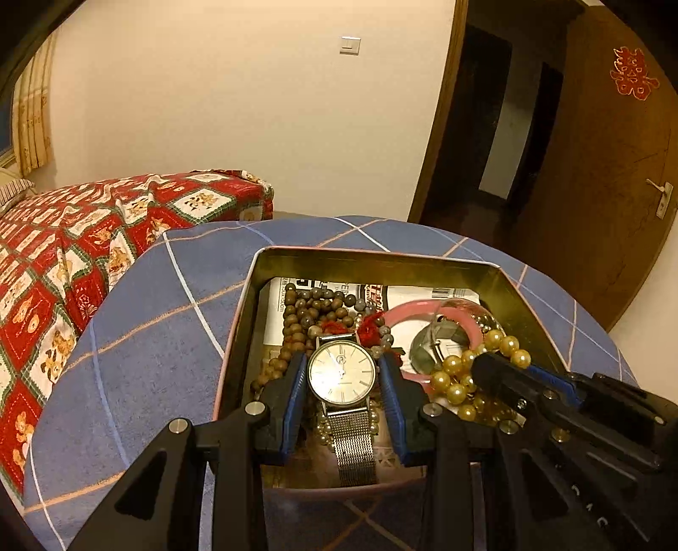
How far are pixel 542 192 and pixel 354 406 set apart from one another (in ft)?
5.739

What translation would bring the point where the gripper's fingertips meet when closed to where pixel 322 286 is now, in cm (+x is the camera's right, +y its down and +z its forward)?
(-1.4, -3.9, 6.7)

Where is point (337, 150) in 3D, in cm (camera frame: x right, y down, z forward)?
(-1.8, -67.4, 111.2)

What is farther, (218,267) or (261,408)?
(218,267)

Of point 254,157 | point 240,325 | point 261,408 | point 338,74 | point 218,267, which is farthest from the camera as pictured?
point 254,157

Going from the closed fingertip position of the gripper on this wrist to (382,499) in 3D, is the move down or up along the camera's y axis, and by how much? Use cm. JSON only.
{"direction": "down", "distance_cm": 6.9}

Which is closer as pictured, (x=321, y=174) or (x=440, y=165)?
(x=321, y=174)

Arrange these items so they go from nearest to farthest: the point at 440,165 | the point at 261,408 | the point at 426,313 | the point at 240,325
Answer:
the point at 261,408 → the point at 240,325 → the point at 426,313 → the point at 440,165

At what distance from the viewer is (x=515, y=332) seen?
0.172 metres

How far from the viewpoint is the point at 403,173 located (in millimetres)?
1159

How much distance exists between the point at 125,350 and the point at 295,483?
13.7 centimetres

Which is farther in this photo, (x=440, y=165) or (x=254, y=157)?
(x=440, y=165)

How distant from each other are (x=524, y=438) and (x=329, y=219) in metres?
0.275

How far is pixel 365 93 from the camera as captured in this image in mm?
916

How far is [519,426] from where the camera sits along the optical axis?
0.203ft

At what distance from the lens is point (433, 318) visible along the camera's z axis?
0.577 ft

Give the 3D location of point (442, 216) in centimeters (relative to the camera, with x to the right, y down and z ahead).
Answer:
(84.0, -63.0, 200.7)

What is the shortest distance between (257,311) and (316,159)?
1.174 metres

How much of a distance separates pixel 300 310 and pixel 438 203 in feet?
8.052

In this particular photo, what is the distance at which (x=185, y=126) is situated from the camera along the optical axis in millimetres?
1010

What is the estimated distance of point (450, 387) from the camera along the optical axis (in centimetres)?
12.1

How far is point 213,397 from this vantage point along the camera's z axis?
5.07 inches

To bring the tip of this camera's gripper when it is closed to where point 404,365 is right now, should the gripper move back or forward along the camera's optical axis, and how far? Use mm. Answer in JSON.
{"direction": "forward", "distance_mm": 28}

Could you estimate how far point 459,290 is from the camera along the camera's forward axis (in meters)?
0.216

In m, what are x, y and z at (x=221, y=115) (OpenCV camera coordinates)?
(-0.607, -0.892, 0.990)

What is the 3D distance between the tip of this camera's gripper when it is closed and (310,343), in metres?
0.019
